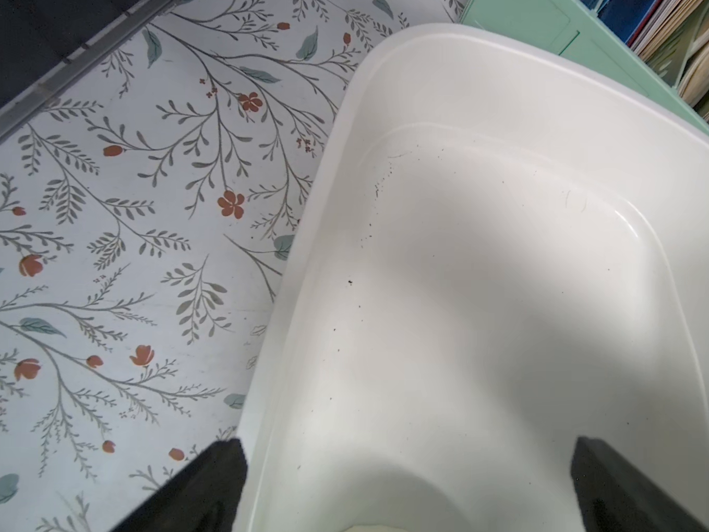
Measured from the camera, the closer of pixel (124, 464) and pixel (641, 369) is pixel (124, 464).
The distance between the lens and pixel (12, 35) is 24.2 cm.
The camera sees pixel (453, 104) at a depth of 26.2 cm.
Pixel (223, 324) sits 25.1 cm from the camera.
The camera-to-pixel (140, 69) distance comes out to 27.1 cm.
